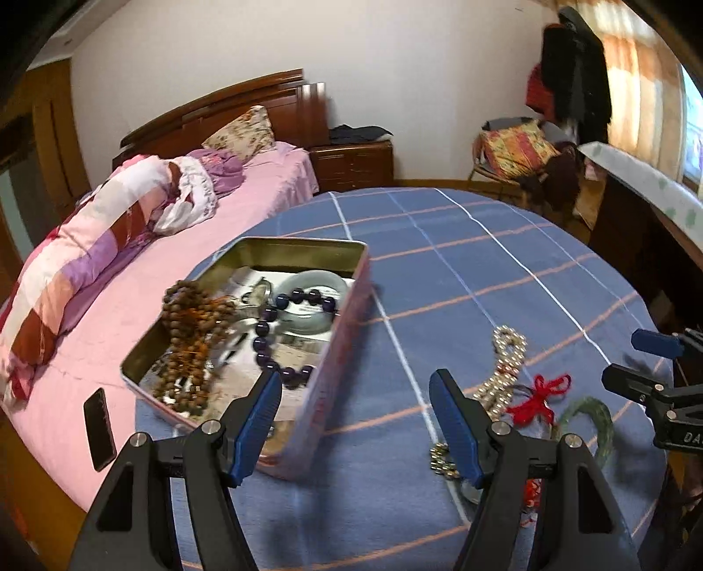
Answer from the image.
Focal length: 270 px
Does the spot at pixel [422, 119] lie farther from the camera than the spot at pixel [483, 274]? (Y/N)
Y

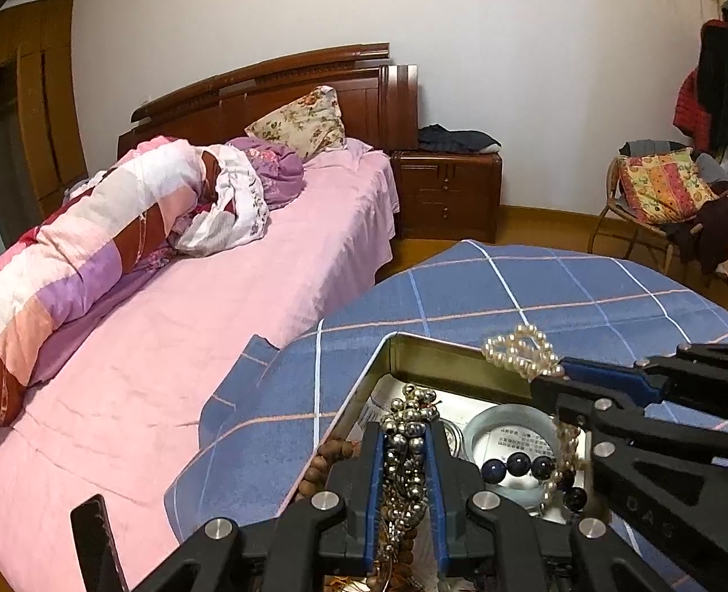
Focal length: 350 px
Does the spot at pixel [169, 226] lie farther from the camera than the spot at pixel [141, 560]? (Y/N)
Y

